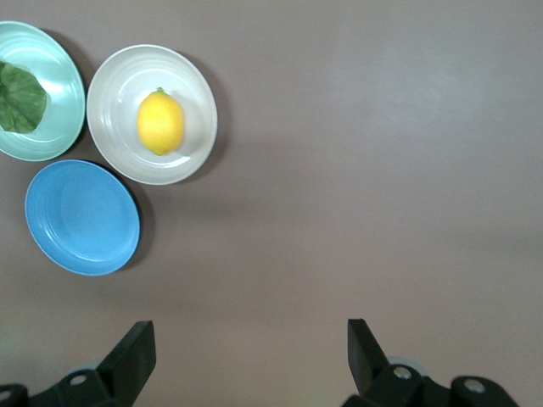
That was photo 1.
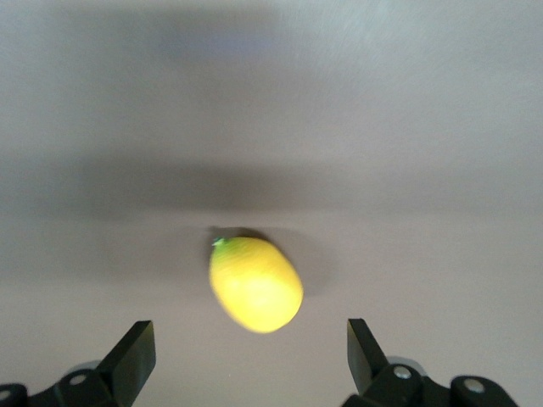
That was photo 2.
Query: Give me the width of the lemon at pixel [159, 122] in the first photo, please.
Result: 6.2 cm.
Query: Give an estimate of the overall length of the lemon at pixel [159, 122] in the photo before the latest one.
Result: 9.3 cm.
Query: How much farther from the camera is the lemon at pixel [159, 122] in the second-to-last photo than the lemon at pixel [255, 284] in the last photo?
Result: 21.0 cm.
